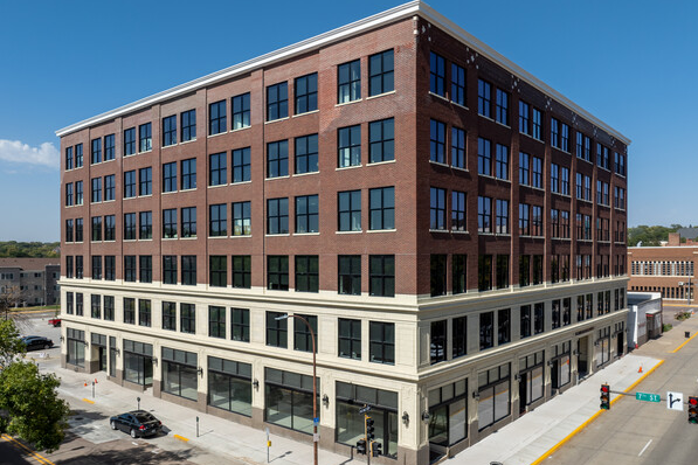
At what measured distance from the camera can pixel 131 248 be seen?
43.6 metres

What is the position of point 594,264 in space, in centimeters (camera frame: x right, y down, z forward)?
(2384, 313, 4841)

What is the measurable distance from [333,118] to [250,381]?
18282 mm

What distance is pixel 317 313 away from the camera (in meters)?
29.8

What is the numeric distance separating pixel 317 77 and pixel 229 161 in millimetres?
9386

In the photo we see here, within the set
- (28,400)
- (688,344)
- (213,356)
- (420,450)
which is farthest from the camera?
(688,344)

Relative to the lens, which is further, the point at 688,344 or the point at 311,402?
the point at 688,344

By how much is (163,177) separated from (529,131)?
2924 centimetres

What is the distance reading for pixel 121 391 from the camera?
41.7 m

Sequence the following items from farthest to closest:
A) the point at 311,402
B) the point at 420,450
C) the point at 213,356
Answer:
the point at 213,356
the point at 311,402
the point at 420,450

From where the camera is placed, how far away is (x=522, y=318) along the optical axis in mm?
35604

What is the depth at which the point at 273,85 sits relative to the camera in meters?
33.1

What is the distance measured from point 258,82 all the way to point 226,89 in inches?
142

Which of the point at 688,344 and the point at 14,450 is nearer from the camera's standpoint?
the point at 14,450

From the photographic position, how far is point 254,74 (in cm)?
3385

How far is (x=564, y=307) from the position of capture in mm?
41709

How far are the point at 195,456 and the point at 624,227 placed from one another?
52111 mm

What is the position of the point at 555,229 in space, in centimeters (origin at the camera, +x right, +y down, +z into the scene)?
(1722, -24, 4149)

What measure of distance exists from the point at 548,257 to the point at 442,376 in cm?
1748

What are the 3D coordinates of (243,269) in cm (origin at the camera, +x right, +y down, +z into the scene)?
(-740, 259, 3469)

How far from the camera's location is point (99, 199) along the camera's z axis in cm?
4750

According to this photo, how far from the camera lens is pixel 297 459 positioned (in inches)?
1071

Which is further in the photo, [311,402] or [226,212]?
[226,212]
